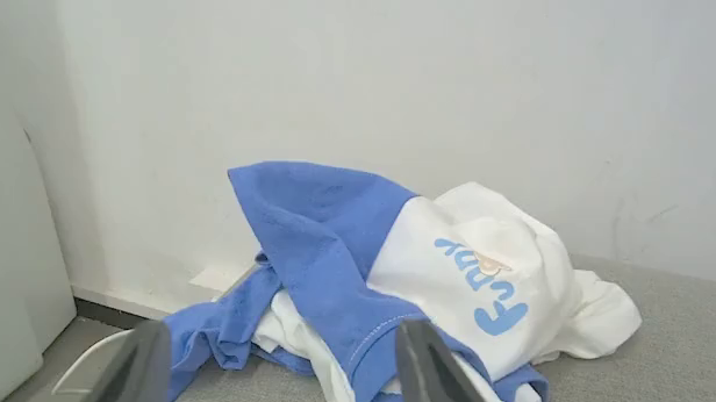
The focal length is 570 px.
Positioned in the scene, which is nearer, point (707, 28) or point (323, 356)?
point (323, 356)

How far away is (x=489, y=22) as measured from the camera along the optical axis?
61.0 centimetres

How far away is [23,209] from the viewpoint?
0.854 m

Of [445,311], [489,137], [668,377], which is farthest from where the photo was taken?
[489,137]

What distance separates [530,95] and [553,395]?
380mm

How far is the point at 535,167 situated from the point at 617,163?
0.079 metres

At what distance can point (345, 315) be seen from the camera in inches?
10.46

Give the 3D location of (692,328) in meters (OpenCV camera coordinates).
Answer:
(0.214, 0.082, 0.375)

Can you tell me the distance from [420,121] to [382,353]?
45.1 centimetres

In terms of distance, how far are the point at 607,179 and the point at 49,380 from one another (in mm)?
858

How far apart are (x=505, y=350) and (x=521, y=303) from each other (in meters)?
0.023

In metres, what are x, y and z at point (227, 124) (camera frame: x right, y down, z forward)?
(-0.173, -0.099, 0.761)

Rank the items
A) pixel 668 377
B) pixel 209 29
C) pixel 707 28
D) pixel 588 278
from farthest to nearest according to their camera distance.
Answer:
pixel 209 29, pixel 707 28, pixel 588 278, pixel 668 377

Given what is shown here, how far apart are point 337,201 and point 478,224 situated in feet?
0.256

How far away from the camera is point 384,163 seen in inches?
27.55

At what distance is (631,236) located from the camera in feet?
2.070

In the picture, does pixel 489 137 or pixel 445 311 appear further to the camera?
pixel 489 137

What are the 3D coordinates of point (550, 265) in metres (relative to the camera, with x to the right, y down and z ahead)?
(0.100, 0.035, 0.309)

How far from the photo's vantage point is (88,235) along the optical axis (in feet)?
3.091

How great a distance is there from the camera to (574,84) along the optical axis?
1.969 ft

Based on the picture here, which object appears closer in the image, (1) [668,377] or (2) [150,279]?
(1) [668,377]

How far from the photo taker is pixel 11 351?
798 millimetres

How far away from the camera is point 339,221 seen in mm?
321
